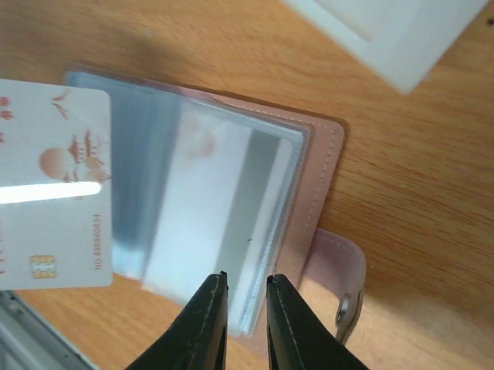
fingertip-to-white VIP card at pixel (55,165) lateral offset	7 centimetres left
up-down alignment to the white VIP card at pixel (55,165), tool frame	3 centimetres up
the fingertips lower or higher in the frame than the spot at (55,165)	lower
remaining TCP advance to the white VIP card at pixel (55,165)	3 centimetres
